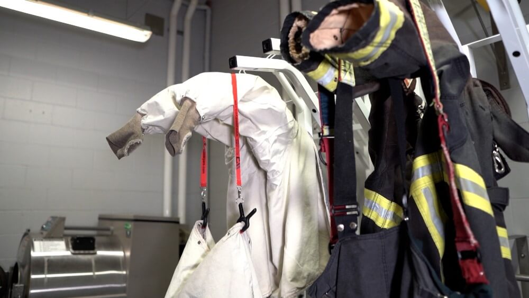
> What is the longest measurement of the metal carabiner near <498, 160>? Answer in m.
0.10m
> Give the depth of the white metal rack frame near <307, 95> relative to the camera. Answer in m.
2.15m
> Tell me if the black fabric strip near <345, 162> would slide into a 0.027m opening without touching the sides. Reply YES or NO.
NO
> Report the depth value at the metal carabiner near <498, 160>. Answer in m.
1.64m
